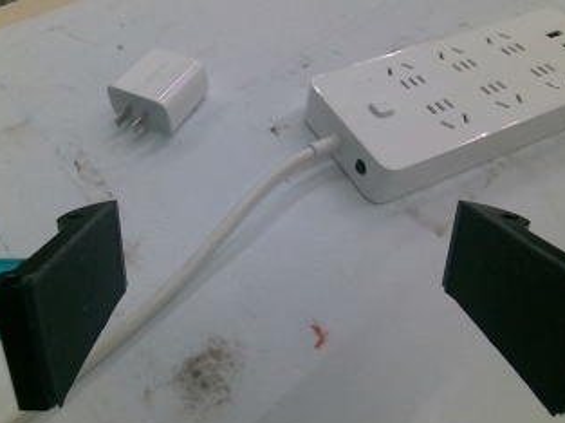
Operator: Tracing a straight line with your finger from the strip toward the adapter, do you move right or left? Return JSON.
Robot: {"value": "left"}
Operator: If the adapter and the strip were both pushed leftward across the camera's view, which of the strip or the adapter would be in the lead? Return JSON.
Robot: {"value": "the adapter"}
